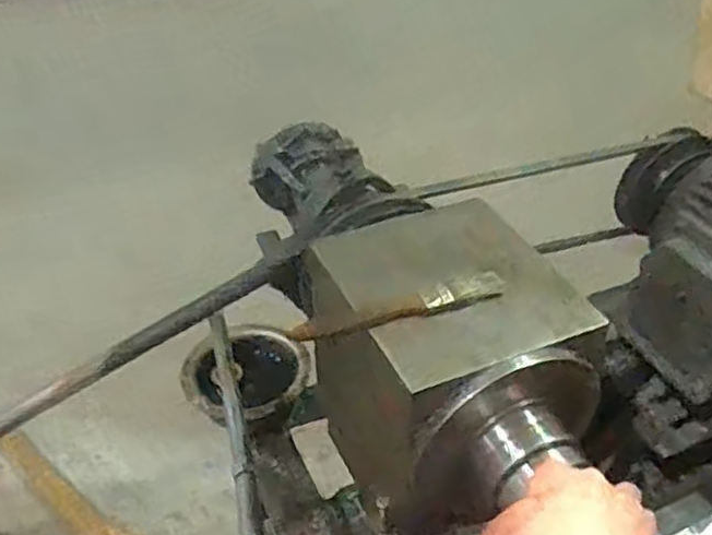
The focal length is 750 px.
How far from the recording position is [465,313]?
0.528 m

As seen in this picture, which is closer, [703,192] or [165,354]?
[703,192]

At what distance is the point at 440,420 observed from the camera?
0.483m

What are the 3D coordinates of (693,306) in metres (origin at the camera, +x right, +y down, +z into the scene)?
(0.296, 0.035, 0.637)

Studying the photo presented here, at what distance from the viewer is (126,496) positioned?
161.8cm

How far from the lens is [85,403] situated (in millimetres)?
1646

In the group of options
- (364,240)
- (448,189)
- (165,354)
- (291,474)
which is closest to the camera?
(364,240)

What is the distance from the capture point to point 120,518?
1.587 m

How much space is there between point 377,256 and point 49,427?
1286 millimetres

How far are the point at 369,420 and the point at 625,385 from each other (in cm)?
26.6

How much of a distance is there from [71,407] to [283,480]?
1.028 m

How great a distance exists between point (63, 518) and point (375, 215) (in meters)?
1.258

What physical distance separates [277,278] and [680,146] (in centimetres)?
48.0

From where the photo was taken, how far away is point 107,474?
1.628m

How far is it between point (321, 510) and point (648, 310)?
0.376 metres

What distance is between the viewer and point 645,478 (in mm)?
744

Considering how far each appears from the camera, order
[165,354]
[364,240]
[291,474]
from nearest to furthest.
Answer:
[364,240], [291,474], [165,354]

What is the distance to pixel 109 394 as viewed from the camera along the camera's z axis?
5.433 ft

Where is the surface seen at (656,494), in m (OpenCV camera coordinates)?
(0.306, 0.231, 0.732)

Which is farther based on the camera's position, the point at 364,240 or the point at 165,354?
the point at 165,354

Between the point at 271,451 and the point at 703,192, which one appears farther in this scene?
the point at 271,451

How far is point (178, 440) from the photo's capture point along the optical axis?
1661 mm

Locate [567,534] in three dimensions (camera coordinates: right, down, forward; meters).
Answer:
(0.112, 0.141, 0.382)
